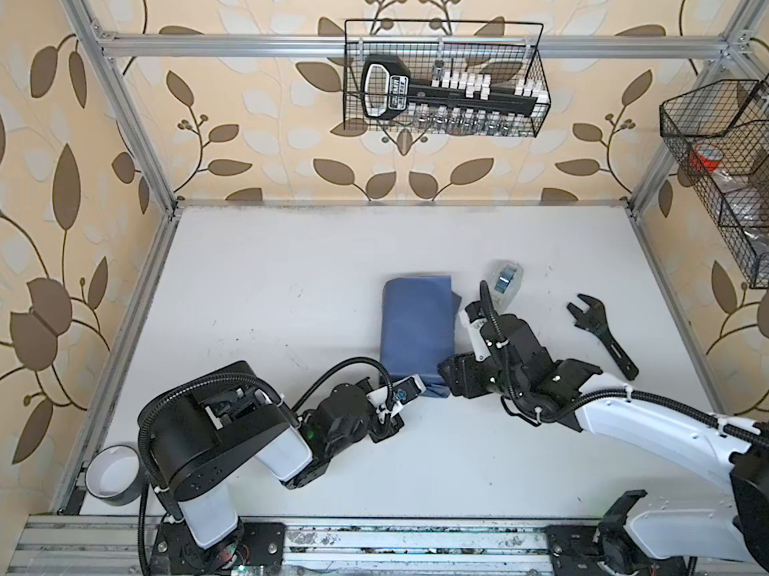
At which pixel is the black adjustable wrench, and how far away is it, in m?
(592, 320), 1.007 m
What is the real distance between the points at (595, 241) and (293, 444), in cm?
85.8
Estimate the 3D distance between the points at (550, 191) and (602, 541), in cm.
79.9
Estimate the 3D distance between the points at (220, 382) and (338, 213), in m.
0.734
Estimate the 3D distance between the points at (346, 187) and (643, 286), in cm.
71.7
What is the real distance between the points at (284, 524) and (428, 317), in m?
0.428
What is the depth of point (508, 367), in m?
0.665
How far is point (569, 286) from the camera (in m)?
1.075
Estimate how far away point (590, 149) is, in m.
1.131
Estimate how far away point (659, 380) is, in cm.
93.4
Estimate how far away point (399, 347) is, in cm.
90.4
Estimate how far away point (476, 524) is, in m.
0.789
